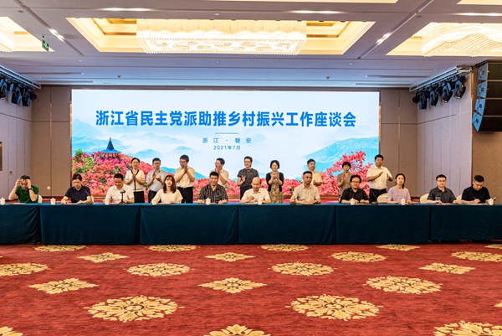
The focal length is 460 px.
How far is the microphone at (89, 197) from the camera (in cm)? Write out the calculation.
Edges: (89, 188), (88, 204)
Actual size parallel to the image plane ≈ 29.9 cm
Apparent size = √((89 − 88)² + (204 − 188)²) = 16 px
Depth = focal length × actual size ÷ apparent size = 460 × 29.9 ÷ 16 = 859.6 cm
